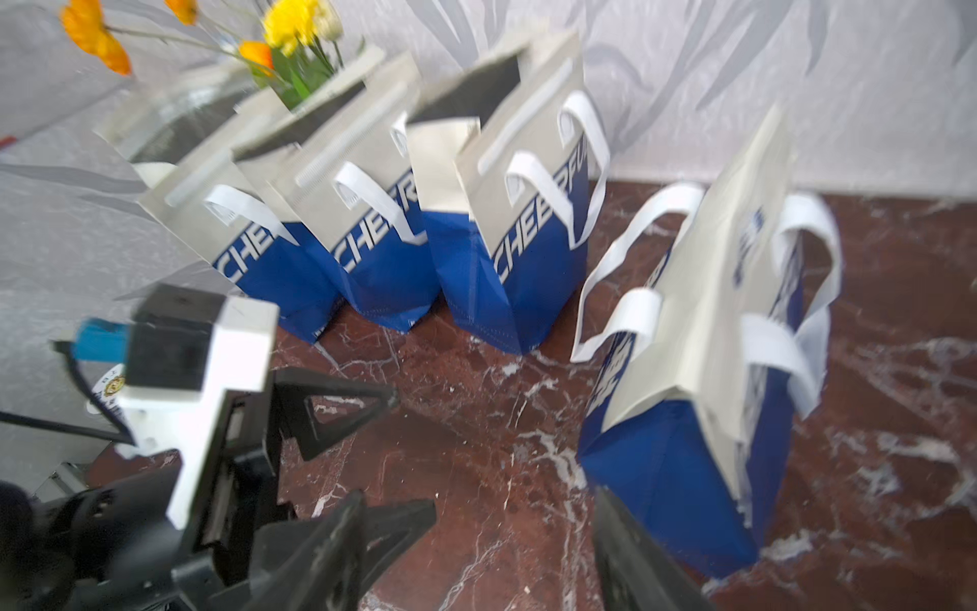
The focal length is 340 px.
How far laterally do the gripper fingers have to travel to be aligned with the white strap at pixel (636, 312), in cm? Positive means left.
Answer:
-8.4
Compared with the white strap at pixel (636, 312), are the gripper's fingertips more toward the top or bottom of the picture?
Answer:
bottom
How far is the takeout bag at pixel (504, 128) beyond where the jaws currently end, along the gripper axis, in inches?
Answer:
9.3
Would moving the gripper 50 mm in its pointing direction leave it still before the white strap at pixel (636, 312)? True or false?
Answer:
true
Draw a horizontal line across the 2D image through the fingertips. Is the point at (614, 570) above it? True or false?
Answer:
false
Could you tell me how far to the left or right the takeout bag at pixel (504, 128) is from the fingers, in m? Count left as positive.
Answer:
-0.018
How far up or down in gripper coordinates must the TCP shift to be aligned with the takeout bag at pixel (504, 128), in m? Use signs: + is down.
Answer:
-0.085
